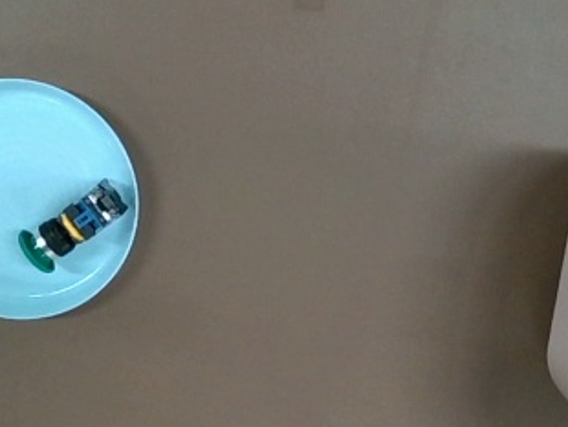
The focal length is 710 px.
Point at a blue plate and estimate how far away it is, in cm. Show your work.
Position in the image: (8, 151)
Endpoints: (16, 79), (16, 317)
Size in the image = 317 - 79 = 238 px
Actual size ≈ 18.4 cm
Depth = focal length × actual size / size in the image = 710 × 18.4 / 238 = 54.9 cm
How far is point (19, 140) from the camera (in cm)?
54.5
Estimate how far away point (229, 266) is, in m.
0.57
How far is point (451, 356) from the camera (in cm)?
58.1
